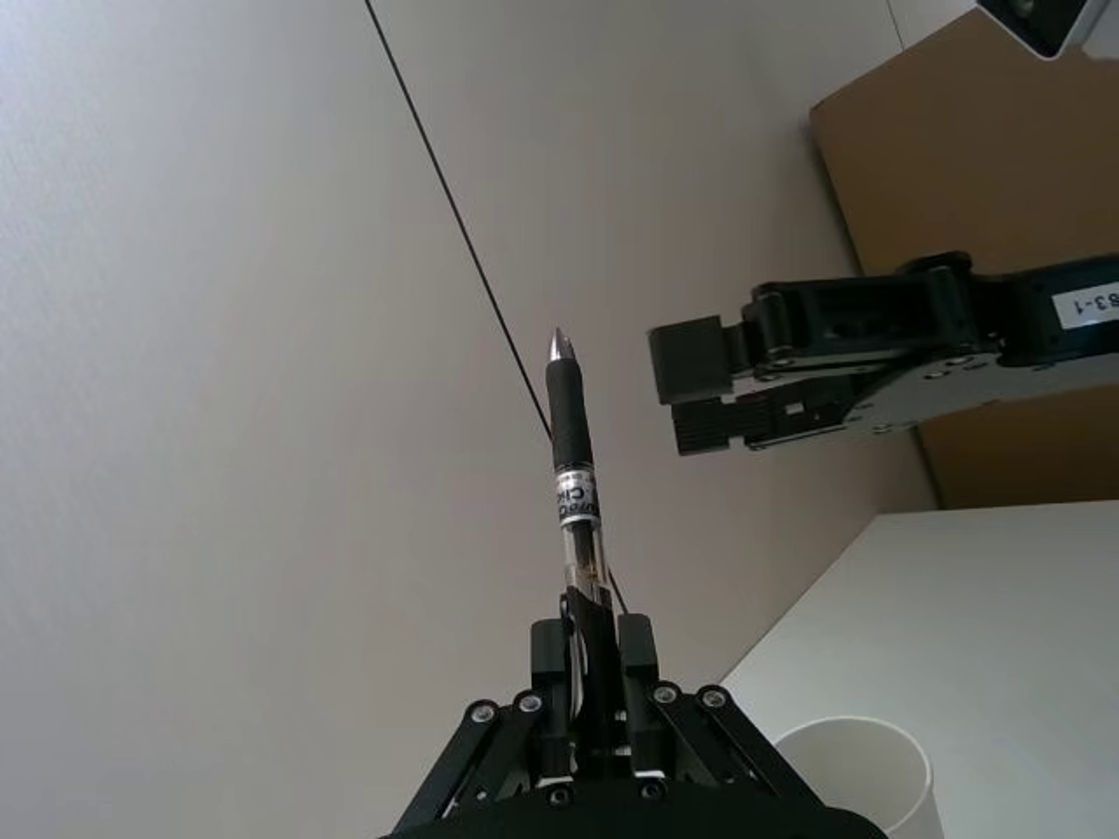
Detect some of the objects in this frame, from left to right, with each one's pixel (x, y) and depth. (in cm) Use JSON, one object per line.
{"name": "white cup", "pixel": [875, 769], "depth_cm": 35.3}
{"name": "brown cardboard box", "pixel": [978, 144], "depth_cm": 74.3}

